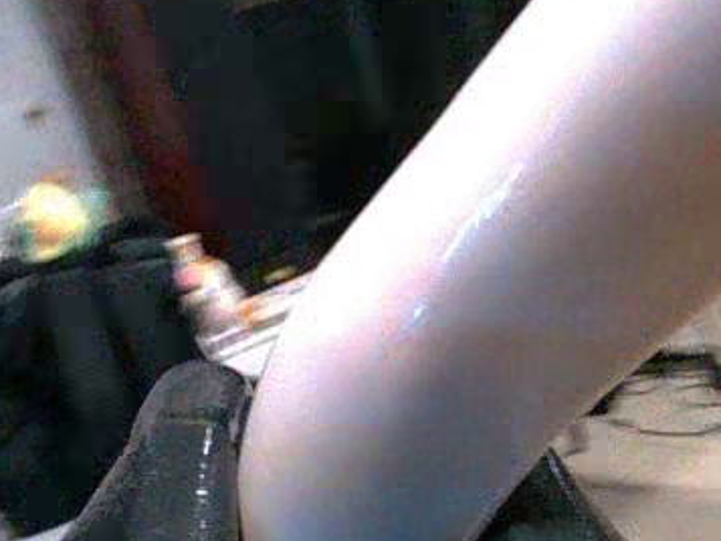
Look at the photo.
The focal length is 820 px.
Of the spot at pixel [489, 253] and the spot at pixel [57, 283], the more remote from the camera is the spot at pixel [57, 283].
From where the picture was taken, the spot at pixel [489, 493] is about 2.4in away.
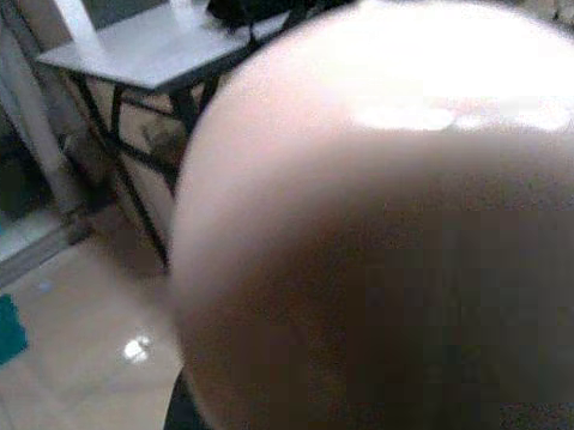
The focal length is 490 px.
Of the spot at pixel [78, 30] and the spot at pixel [241, 297], the more remote from the camera is the spot at pixel [78, 30].
From where the picture was taken, the spot at pixel [453, 150] is about 2.2in away.
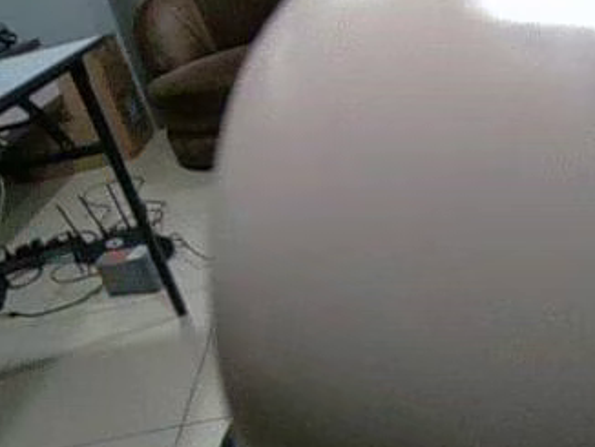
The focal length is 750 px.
From where the picture was taken, the spot at pixel [588, 68] is about 2.4in away.
